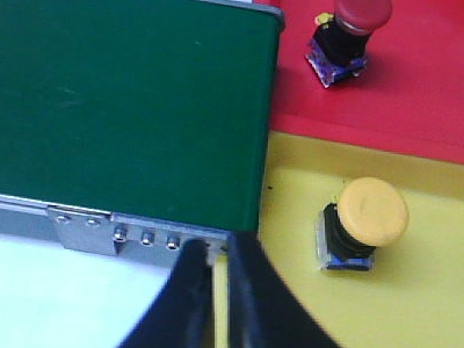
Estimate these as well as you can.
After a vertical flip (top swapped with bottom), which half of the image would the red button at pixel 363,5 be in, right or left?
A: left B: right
B
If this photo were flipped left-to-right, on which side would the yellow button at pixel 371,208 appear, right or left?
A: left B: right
A
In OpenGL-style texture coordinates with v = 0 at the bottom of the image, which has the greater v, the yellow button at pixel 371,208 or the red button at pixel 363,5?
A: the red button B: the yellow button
A
